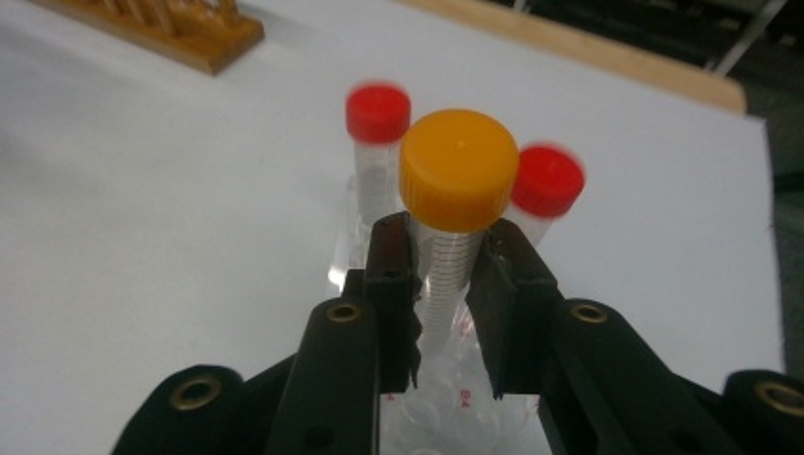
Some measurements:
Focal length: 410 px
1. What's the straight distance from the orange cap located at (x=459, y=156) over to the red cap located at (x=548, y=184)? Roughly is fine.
6 centimeters
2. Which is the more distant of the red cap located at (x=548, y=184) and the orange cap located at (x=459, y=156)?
the red cap
